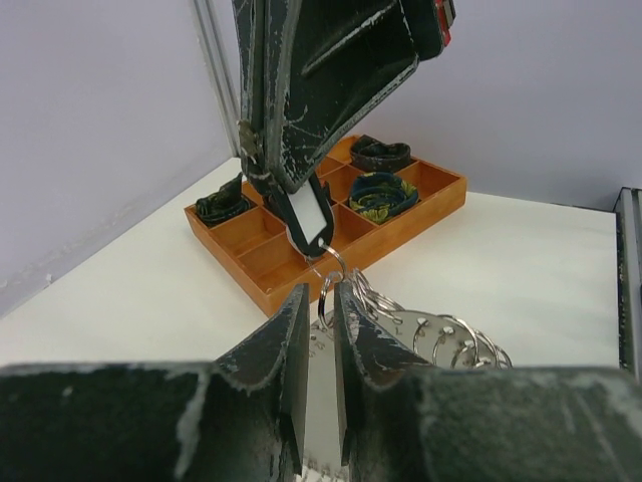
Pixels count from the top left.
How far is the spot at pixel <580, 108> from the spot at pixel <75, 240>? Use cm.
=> 78.8cm
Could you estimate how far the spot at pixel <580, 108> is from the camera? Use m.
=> 0.548m
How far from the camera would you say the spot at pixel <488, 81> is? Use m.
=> 0.583m
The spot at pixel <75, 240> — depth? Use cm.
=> 62.3cm
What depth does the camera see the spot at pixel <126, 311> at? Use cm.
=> 50.8cm
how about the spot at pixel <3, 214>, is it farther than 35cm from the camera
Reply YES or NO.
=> YES
